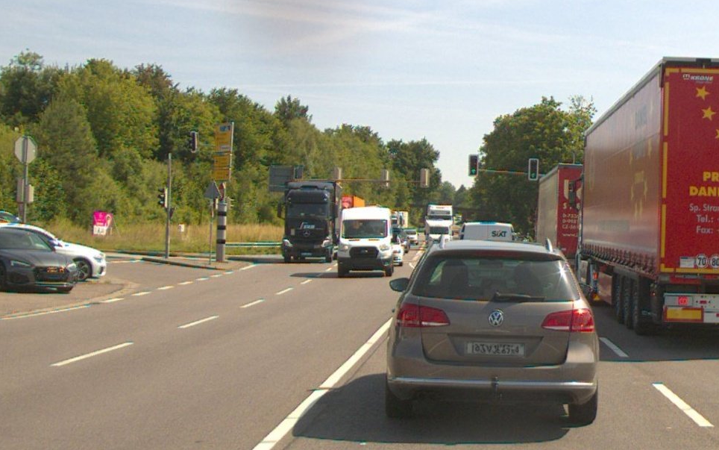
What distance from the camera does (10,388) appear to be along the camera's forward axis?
41.5 feet

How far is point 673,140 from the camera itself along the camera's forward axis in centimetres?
1619

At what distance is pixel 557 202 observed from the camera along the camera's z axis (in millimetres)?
41780

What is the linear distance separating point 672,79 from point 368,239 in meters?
28.7

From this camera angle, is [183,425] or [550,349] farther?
[183,425]

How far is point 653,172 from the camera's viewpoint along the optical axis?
17.4 metres

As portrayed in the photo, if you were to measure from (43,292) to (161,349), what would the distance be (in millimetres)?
15317

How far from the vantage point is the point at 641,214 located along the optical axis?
18.8m

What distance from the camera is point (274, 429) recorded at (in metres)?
9.50

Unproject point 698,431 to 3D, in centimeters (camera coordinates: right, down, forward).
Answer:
(272, 159, 948)

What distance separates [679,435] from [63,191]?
225ft

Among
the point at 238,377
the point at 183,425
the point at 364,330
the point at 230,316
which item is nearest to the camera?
the point at 183,425

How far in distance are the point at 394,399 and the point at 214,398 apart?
268 centimetres

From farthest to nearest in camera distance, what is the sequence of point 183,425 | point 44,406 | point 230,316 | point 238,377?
1. point 230,316
2. point 238,377
3. point 44,406
4. point 183,425

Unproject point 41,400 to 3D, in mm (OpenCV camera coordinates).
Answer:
(-2926, 1549, 11632)

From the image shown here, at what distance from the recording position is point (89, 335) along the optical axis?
63.7 feet

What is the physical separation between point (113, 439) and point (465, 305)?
2.85m

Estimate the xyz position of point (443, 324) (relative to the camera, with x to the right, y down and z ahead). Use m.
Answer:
(0.62, 0.70, 8.94)

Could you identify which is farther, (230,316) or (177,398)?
(230,316)

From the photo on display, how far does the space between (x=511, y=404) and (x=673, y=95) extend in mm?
8750

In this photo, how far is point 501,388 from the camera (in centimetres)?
876

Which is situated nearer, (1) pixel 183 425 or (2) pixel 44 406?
(1) pixel 183 425

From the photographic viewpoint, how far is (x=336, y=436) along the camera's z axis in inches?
360
